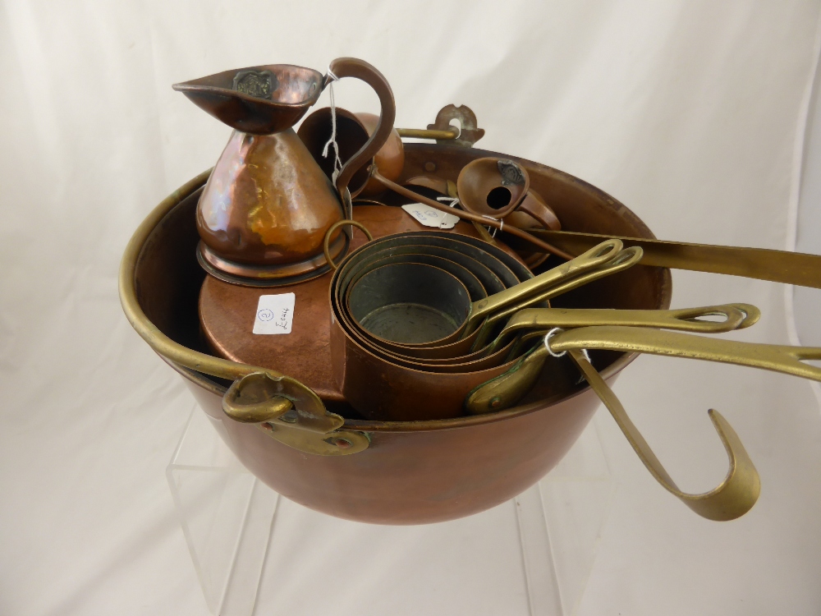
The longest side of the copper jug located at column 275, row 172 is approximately one hundred fifty-two millimetres.
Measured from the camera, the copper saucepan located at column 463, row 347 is four hundred forty-five millimetres away.
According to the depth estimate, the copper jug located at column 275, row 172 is five hundred six millimetres from the camera.
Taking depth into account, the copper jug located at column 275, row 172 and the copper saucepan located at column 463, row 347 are one hundred seventy-nine millimetres apart.
